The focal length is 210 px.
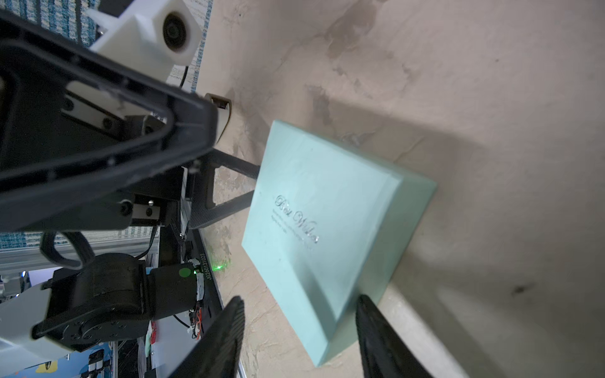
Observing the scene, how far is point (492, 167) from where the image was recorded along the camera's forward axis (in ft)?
0.277

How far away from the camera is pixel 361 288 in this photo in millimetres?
98

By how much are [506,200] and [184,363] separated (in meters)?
0.121

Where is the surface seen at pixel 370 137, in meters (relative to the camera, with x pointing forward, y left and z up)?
(0.124, -0.042, 0.027)

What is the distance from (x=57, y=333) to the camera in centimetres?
20.3

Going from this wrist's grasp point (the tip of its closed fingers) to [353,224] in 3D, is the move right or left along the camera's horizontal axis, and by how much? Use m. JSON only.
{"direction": "right", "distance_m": 0.024}

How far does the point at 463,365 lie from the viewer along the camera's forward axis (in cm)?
8.9

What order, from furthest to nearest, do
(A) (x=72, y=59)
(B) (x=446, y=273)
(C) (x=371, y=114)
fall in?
1. (C) (x=371, y=114)
2. (B) (x=446, y=273)
3. (A) (x=72, y=59)

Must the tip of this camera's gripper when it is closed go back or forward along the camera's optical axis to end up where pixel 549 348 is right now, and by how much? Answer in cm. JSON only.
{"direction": "back", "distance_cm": 2.3}

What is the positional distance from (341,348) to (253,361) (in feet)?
0.497

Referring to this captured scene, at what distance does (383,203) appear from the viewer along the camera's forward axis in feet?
0.281

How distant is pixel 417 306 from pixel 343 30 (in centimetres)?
15.9

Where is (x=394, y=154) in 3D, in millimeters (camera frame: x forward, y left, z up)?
(113, -51, 17)

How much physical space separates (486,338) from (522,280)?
0.026 meters

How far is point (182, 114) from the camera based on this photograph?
0.226ft

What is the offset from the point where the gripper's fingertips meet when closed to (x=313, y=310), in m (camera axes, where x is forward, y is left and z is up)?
(0.012, -0.007, -0.007)

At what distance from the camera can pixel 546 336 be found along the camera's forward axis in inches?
2.84

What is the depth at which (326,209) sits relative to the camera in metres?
0.106

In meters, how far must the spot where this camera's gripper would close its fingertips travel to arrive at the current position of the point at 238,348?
0.029

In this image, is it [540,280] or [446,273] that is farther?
[446,273]

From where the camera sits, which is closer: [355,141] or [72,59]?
[72,59]

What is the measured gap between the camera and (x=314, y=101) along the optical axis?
6.26 inches

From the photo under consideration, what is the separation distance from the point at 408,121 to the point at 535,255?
70 millimetres

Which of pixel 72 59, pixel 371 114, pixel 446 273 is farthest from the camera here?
pixel 371 114

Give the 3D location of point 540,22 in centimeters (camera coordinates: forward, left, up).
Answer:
(7.6, -8.7, 5.5)

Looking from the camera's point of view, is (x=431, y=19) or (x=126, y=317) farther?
(x=126, y=317)

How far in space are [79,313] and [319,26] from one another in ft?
1.062
